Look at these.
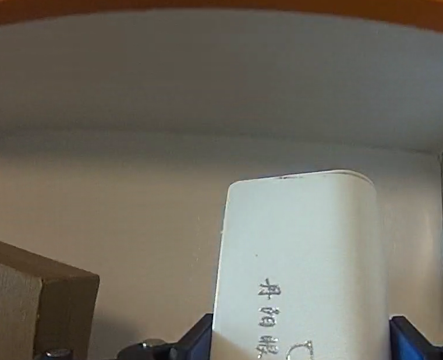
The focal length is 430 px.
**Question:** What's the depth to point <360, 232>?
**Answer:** Around 12.1 centimetres.

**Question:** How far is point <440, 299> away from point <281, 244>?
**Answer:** Around 12.0 centimetres.

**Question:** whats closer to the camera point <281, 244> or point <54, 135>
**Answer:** Point <281, 244>.

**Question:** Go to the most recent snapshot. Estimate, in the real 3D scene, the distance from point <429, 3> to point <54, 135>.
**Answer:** Around 22.4 centimetres.

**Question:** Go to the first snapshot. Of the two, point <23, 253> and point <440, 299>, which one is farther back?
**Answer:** Point <440, 299>.

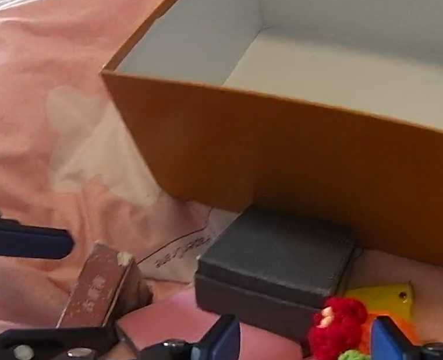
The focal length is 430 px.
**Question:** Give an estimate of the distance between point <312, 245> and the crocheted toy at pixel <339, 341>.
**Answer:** Around 6.9 centimetres.

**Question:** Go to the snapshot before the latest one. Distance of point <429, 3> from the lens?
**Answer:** Around 13.5 centimetres.

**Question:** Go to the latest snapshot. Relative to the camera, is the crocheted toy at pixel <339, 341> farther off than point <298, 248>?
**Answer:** No.

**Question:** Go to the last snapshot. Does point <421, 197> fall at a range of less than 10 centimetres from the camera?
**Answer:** No.

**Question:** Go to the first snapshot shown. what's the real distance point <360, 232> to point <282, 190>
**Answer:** Around 2.8 centimetres.

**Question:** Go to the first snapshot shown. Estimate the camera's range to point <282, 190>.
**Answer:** Around 13.6 centimetres.

